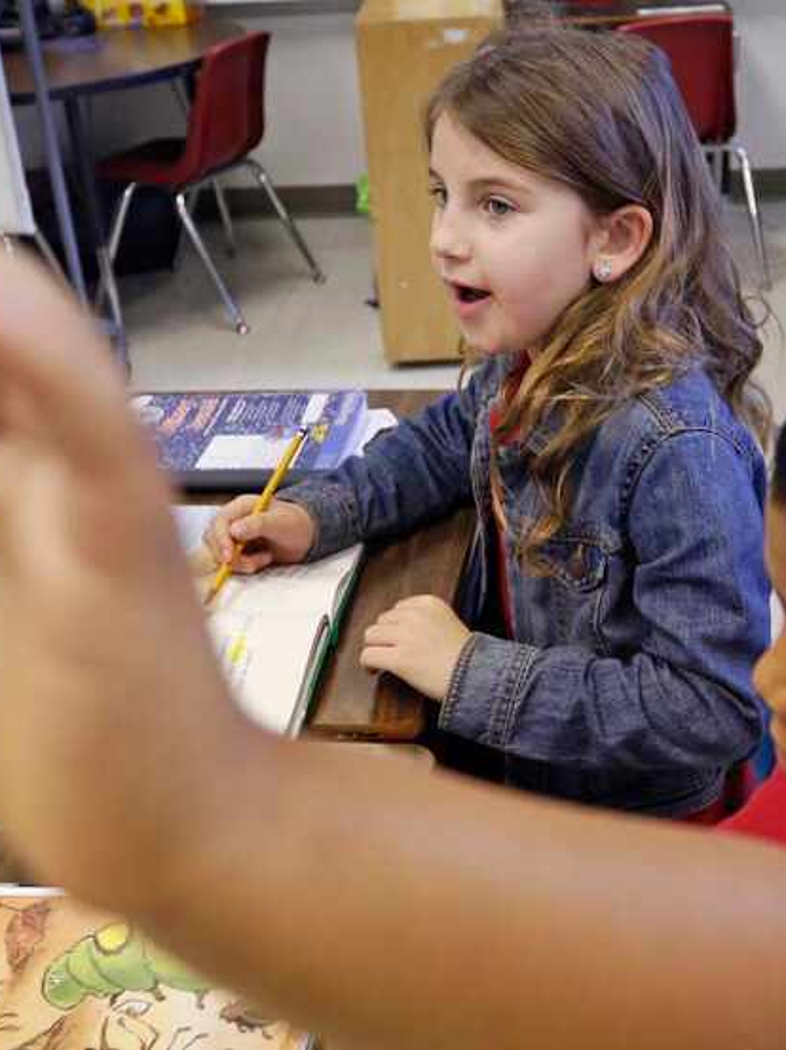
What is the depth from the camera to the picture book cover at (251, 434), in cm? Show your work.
Edges: (139, 410), (367, 410)
Physical size across the line of sight ≈ 25.9 cm
Size in the image = 367 − 139 = 228 px
Focal length ≈ 1300 px
Distance from the camera = focal length × physical size ÷ size in the image = 1300 × 25.9 ÷ 228 = 147.7 cm
